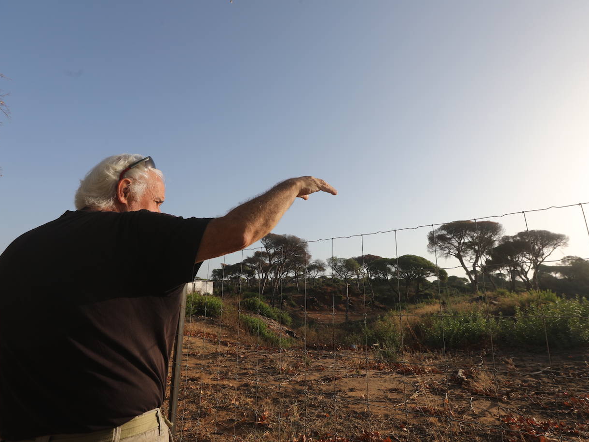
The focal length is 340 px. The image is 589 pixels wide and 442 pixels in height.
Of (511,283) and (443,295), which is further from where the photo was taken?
(443,295)

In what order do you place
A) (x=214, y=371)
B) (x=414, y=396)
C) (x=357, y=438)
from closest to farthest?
(x=357, y=438) < (x=414, y=396) < (x=214, y=371)

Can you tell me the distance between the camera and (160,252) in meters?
1.11

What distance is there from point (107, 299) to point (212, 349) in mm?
7231

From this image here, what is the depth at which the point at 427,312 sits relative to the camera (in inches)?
292

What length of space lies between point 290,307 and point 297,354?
4171mm

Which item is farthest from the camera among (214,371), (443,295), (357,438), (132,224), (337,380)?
(443,295)

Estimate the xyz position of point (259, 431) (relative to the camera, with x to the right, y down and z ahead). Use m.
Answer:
(-0.36, 2.22, 3.56)

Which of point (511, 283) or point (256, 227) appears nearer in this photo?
point (256, 227)

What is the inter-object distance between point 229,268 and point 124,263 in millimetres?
4171

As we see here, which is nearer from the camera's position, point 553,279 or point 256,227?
point 256,227

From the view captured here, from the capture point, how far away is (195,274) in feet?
3.76

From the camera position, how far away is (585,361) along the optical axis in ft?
16.8

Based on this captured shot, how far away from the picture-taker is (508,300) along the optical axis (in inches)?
250

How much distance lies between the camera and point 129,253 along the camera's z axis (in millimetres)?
1135

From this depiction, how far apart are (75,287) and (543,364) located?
6.96 meters

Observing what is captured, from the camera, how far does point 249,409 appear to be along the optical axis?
4.09m

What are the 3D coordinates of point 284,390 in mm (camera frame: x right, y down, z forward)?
(-129, 2371, 4696)

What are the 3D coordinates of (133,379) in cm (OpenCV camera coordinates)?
(-56, 56, 120)

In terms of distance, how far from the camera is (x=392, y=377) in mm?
5074

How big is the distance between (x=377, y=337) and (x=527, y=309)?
309 centimetres

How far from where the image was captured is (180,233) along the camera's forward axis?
1.10 meters

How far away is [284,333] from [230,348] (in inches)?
159
